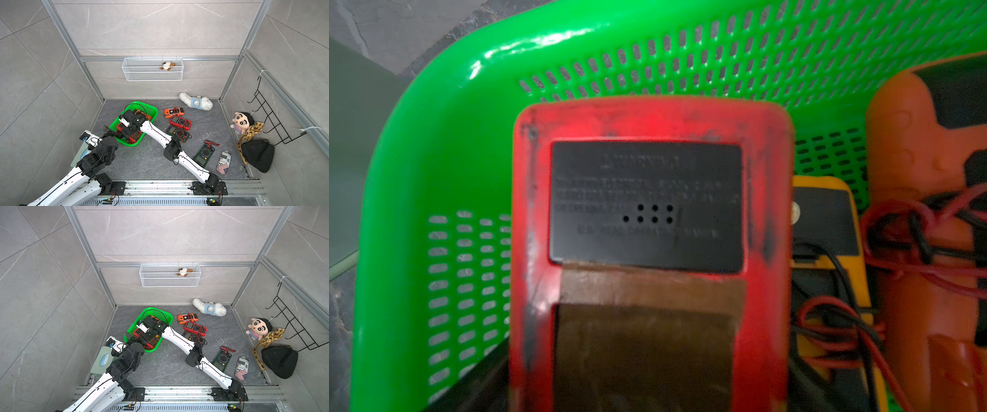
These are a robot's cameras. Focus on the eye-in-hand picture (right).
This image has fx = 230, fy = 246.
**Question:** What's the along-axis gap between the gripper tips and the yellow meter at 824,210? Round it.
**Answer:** 5 cm.

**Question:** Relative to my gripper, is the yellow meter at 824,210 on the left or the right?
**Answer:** Right.

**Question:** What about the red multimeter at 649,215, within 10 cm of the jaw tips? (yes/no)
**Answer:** Yes.

